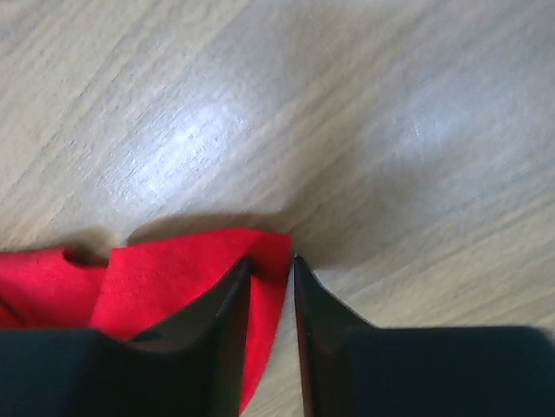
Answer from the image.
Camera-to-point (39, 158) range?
Approximately 5.9 inches
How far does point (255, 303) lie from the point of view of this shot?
Approximately 6.1 inches
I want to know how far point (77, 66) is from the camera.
Approximately 5.2 inches
